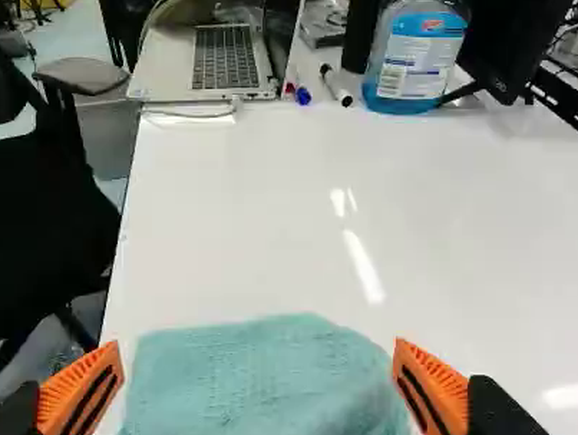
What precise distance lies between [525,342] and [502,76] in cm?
35.1

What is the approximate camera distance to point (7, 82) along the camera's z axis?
0.602m

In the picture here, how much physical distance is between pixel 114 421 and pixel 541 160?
54.2 cm

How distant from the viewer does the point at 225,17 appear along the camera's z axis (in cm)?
76.0

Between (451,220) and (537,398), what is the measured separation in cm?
18.3

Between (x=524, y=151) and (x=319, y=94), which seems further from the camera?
(x=319, y=94)

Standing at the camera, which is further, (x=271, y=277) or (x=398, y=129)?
(x=398, y=129)

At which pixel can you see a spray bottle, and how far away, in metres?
(415,40), 0.478 metres

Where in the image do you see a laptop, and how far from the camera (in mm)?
(214, 61), 620 mm

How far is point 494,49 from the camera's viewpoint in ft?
1.619

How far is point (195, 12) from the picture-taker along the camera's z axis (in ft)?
2.413

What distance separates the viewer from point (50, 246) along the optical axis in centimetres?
59.2

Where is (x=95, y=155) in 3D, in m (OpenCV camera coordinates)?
(-0.892, -0.281, 1.564)

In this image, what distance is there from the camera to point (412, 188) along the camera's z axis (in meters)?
0.407

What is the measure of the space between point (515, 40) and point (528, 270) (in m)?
0.288

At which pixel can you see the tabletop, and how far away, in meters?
[258,233], 0.335 meters

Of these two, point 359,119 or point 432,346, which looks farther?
point 359,119

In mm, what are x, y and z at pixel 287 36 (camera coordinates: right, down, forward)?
(-5, -245, 523)

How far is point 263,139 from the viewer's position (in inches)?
18.34

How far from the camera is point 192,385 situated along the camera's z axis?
199 millimetres
